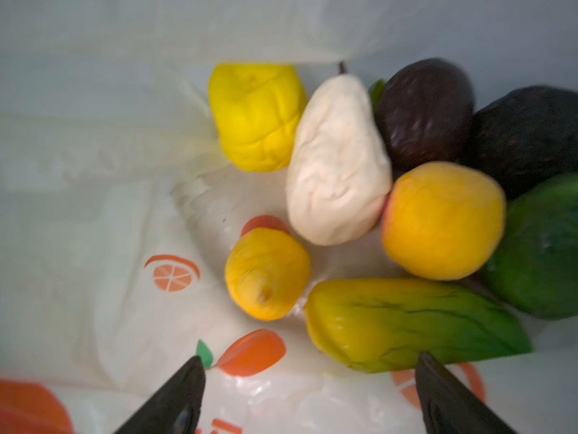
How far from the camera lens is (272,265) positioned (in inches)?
5.75

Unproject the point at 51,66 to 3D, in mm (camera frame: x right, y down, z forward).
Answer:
(-256, -153, 292)

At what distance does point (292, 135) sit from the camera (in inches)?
6.19

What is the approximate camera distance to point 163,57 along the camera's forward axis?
255 mm

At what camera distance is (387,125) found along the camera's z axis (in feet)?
0.44

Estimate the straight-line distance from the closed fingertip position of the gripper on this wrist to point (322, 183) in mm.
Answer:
80

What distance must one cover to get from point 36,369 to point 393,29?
0.42m

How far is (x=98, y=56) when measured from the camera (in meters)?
0.28

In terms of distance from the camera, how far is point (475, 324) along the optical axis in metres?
0.11

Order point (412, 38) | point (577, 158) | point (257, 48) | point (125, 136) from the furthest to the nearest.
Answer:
1. point (125, 136)
2. point (257, 48)
3. point (412, 38)
4. point (577, 158)

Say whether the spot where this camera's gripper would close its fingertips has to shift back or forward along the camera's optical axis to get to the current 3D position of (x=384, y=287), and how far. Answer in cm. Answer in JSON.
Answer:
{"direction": "forward", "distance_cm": 4.0}

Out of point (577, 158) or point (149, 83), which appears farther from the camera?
point (149, 83)

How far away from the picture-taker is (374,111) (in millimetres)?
142

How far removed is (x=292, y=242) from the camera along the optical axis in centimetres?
16.1

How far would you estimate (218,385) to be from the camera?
0.18 m

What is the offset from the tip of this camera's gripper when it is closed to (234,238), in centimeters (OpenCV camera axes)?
(-5.0, -3.7, 11.4)

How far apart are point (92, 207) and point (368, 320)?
0.27 m

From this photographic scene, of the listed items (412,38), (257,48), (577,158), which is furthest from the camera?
(257,48)

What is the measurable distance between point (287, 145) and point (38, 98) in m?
0.31

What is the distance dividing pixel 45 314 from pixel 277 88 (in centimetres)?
28.8

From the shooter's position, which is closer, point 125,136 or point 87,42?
point 125,136

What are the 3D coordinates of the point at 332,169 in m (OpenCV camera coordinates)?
(0.023, -0.023, 0.128)

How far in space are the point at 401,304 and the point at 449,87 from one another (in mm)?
108

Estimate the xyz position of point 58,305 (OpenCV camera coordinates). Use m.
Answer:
(-0.215, 0.077, 0.242)

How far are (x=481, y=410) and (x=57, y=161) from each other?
36.9 cm

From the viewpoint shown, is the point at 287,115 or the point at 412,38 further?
the point at 412,38

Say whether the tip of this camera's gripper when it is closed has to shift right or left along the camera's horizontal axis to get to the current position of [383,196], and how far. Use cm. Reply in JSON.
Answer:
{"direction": "right", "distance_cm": 4.5}
